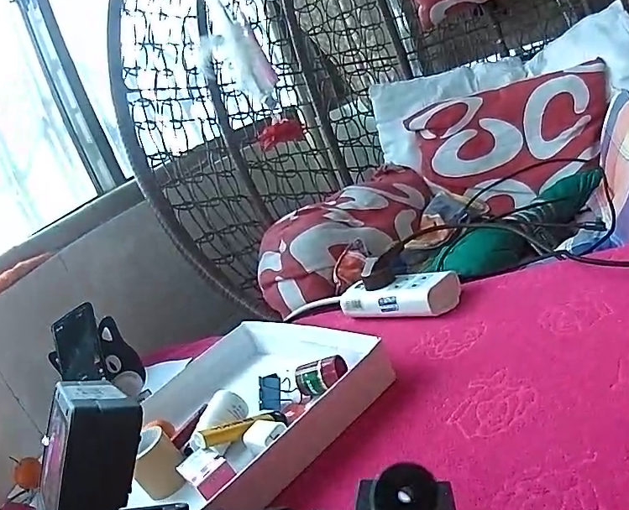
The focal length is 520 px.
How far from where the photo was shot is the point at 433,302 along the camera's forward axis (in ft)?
1.590

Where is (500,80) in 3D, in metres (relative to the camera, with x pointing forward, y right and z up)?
(0.974, 0.359, 0.371)

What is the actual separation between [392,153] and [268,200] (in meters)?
0.268

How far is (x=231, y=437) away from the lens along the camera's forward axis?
401 millimetres

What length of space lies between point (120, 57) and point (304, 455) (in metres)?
0.708

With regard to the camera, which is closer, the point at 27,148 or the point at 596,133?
the point at 596,133

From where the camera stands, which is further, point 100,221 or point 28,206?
point 28,206

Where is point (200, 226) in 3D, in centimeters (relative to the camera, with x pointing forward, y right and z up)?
(82.6, -18.4, 4.9)

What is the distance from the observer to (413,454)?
0.321 m

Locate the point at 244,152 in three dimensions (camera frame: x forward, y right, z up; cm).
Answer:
(95.2, -13.2, 19.4)

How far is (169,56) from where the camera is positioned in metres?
0.873

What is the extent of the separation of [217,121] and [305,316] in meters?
0.461

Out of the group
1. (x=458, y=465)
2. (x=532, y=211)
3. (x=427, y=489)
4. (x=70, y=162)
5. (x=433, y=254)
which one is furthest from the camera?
(x=70, y=162)

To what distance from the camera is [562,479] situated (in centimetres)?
23.7

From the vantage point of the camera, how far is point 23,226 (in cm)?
97.6

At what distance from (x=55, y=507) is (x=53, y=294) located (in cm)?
69.8

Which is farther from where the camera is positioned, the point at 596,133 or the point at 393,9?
the point at 393,9

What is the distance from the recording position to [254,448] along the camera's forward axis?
1.273 feet

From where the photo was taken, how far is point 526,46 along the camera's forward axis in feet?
3.234

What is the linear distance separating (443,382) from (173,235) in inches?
20.24

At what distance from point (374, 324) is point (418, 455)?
23.1 centimetres

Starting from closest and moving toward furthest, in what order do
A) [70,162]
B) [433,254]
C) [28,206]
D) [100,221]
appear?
[433,254], [100,221], [28,206], [70,162]

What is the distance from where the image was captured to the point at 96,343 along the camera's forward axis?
632 mm
